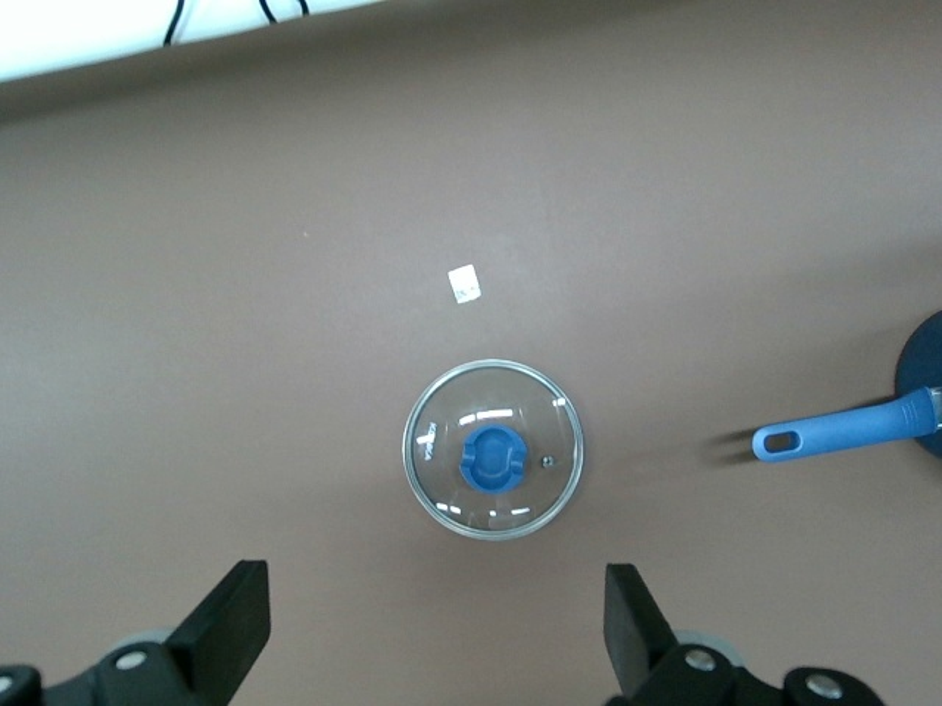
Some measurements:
### Where in the image can you see the lid? Not visible? Then just say "missing".
(493, 461)

